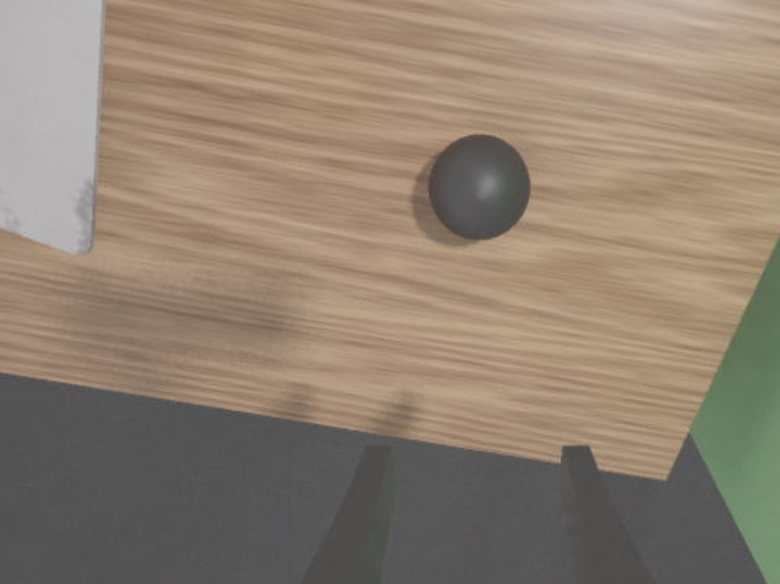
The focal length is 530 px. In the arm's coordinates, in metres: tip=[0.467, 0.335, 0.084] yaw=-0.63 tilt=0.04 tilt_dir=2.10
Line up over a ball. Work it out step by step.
Ball: pixel (478, 188)
Where the gripper would land: (487, 260)
Error right in the picture ~ -0.002 m
Error up in the picture ~ 0.044 m
Picture right, in the arm's axes = (cos(yaw), sin(yaw)) = (cos(-0.63), sin(-0.63)) = (0.808, -0.589)
Picture up, in the arm's axes = (-sin(yaw), cos(yaw)) = (0.589, 0.808)
Move = error right * picture right + error up * picture up = -0.002 * (0.808, -0.589) + 0.044 * (0.589, 0.808) = (0.024, 0.037) m
Target = tip + move = (0.467, 0.335) + (0.024, 0.037) = (0.491, 0.372) m
Distance to move = sqrt(0.024**2 + 0.037**2) = 0.044 m
Lined up to begin with (within 0.02 m)? 0.044 >= 0.02, so no
